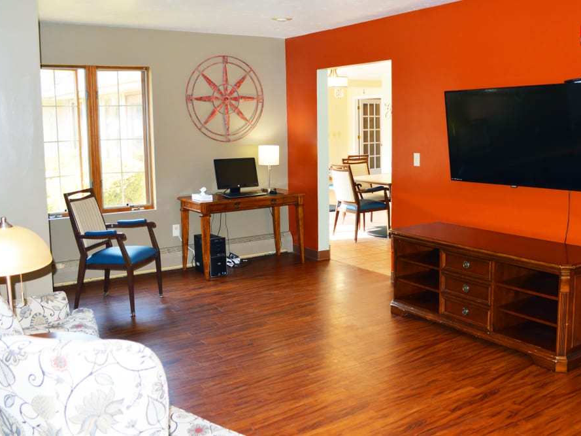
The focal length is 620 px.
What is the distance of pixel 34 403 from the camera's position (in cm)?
158

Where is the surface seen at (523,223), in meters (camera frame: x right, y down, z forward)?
(1.71, 0.04, 4.54)

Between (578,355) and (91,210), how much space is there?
3918 millimetres

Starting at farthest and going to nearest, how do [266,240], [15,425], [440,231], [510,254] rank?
1. [266,240]
2. [440,231]
3. [510,254]
4. [15,425]

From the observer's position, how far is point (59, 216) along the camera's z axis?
588cm

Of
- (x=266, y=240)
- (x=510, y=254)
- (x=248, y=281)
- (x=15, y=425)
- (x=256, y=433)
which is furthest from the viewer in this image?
(x=266, y=240)

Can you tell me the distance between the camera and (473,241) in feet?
14.1

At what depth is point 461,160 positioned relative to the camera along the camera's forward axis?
188 inches

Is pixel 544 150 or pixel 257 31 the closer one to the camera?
pixel 544 150

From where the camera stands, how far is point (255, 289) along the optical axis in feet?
18.5

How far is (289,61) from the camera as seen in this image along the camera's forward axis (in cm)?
690

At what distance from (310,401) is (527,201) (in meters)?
2.24

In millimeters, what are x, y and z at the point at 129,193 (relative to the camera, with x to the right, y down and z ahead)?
(-1618, -250, 6261)

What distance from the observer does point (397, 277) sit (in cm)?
483

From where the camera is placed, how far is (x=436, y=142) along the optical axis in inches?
205

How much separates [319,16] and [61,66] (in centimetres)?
241

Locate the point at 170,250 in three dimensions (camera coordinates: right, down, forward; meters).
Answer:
(-1.25, 0.33, 6.46)

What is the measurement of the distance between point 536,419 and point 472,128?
2.22 meters

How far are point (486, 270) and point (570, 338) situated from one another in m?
0.66

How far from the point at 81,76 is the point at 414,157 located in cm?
320

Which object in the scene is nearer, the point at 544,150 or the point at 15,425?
the point at 15,425

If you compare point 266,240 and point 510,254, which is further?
point 266,240

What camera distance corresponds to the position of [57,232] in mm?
5849
